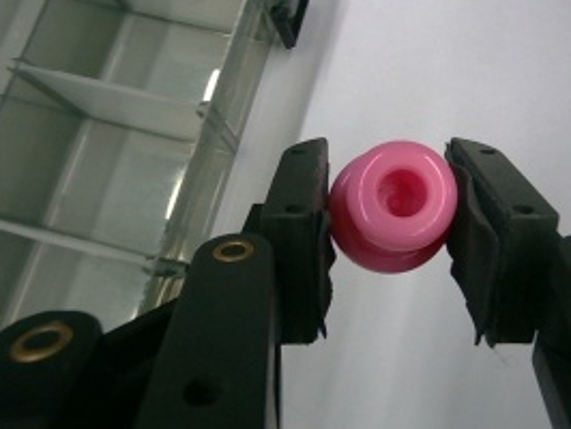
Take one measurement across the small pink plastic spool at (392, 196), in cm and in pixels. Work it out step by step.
True size ≈ 2.6 cm
Opposite edges: (392, 142), (392, 271)
Size in the image = 271 − 142 = 129 px
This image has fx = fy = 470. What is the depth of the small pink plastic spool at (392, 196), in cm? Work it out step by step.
Distance = focal length × true size / size in the image = 470 × 2.6 / 129 = 9.5 cm
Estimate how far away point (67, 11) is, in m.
0.159
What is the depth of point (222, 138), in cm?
15.3
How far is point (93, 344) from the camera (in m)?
0.056
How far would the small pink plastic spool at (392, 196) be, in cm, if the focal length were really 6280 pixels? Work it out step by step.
Distance = focal length × true size / size in the image = 6280 × 2.6 / 129 = 126.6 cm
